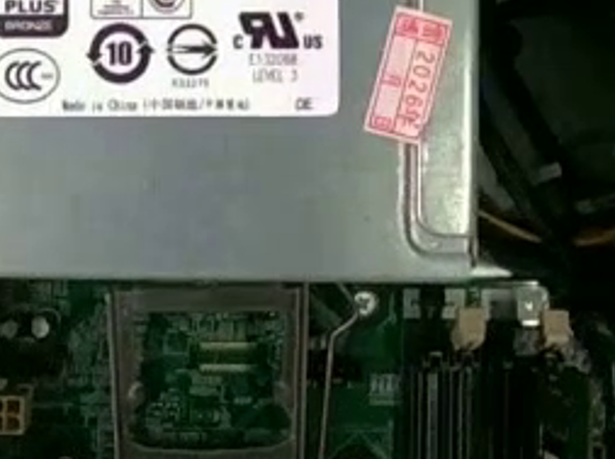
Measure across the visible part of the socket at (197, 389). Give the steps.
Actual size ≈ 4.8 cm
Edges: (116, 391), (303, 387)
Apparent size = √((303 − 116)² + (391 − 387)²) = 187 px
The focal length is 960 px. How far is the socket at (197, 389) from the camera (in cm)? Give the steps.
Depth = focal length × actual size ÷ apparent size = 960 × 4.8 ÷ 187 = 24.6 cm
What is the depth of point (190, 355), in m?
0.25
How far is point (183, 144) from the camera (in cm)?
11.0
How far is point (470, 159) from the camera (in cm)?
11.1
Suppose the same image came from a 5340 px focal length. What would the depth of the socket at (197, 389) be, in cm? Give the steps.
Depth = focal length × actual size ÷ apparent size = 5340 × 4.8 ÷ 187 = 137.1 cm
